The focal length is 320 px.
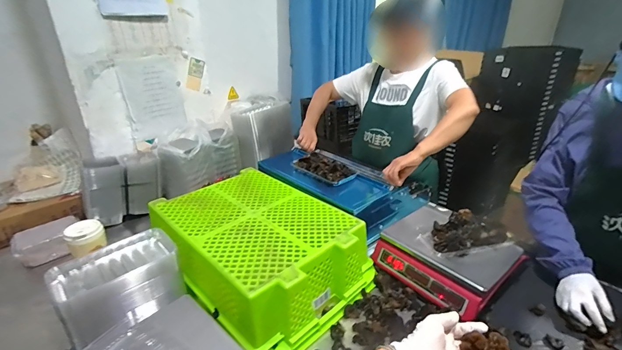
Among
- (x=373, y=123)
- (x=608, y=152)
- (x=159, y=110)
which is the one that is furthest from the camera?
(x=373, y=123)

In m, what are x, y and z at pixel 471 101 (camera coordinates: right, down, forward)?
(0.512, -0.235, 1.027)

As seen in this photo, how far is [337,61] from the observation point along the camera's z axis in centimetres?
219.7

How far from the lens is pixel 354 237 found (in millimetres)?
775

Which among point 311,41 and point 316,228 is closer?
point 316,228

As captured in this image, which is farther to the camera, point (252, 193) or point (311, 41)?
point (311, 41)

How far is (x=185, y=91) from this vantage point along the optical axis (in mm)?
1261

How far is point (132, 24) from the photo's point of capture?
42.81 inches

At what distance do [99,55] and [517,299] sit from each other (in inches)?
55.86

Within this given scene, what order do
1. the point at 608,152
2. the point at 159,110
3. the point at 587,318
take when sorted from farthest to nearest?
the point at 159,110 > the point at 608,152 > the point at 587,318

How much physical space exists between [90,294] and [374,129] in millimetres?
1043

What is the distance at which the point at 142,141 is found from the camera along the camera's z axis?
3.904 ft

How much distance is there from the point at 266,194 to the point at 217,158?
14.53 inches

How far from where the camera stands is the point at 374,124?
133.3cm

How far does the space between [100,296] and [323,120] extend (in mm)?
1238

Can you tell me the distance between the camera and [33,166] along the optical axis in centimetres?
124.2

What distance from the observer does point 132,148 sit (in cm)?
117.6

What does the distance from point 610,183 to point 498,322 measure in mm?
436

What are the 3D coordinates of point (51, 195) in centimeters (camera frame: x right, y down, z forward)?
(-96.2, 7.5, 119.8)

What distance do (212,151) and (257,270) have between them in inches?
25.43

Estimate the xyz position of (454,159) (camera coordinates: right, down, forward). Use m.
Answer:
(1.014, -0.110, 2.278)

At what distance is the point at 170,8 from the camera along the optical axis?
47.85 inches

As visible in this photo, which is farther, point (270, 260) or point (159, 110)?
point (159, 110)
